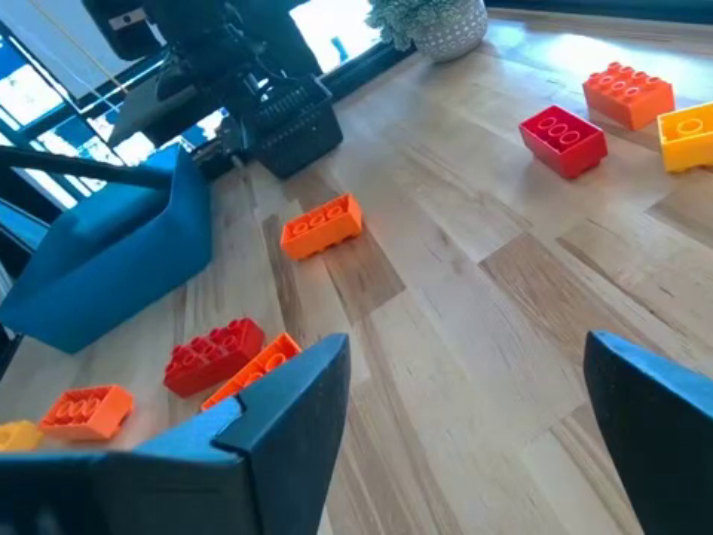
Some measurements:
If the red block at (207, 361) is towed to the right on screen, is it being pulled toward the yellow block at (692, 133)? Yes
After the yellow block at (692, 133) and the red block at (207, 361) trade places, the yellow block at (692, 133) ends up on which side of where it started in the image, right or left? Left
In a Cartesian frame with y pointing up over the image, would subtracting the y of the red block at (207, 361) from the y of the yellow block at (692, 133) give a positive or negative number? Positive
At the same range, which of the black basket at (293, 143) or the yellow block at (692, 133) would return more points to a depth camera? The black basket
